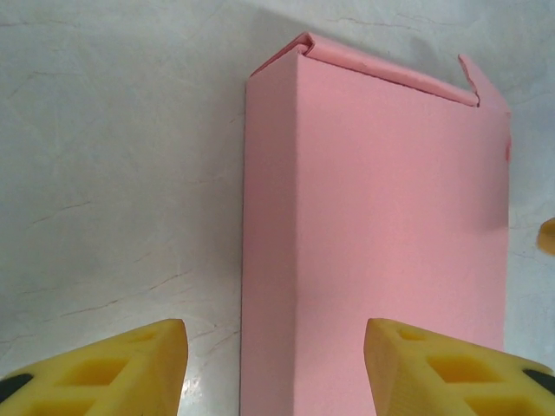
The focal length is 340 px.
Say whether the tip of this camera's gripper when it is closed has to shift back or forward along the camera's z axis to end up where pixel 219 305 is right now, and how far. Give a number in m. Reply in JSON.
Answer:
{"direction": "forward", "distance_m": 0.043}

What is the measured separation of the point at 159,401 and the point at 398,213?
0.315ft

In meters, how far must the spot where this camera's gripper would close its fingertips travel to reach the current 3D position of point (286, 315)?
0.015

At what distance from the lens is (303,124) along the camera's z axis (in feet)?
0.344

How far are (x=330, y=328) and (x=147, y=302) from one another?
0.212 ft

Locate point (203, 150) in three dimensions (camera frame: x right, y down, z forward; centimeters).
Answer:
(-2.7, -2.3, 13.2)

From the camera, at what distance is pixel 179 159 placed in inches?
4.99

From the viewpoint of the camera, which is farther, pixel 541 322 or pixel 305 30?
pixel 541 322

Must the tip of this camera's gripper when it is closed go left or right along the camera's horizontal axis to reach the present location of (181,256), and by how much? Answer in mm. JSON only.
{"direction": "left", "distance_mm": 35}

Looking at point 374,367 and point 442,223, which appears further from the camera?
point 442,223

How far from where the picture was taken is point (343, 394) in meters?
0.112

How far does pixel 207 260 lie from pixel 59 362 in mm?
69

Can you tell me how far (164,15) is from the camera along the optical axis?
0.123m

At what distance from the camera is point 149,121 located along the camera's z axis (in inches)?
4.75

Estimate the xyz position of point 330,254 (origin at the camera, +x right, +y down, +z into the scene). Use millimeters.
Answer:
(19, 14, 109)

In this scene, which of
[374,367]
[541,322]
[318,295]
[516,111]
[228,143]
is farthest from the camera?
[541,322]

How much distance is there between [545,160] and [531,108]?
5.1 centimetres

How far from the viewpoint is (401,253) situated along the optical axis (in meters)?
0.126

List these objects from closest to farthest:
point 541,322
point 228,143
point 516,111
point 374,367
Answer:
point 374,367
point 228,143
point 516,111
point 541,322

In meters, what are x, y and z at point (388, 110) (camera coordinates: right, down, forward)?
(0.042, -0.035, 0.121)

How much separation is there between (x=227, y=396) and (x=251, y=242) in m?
0.066

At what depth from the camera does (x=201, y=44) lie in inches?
5.13

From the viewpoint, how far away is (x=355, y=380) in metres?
0.114

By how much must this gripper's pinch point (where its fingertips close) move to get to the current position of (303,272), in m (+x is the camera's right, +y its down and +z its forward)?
(0.009, -0.016, 0.011)

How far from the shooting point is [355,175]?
114mm

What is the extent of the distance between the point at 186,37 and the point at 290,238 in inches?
3.38

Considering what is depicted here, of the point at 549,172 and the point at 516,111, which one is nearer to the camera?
the point at 516,111
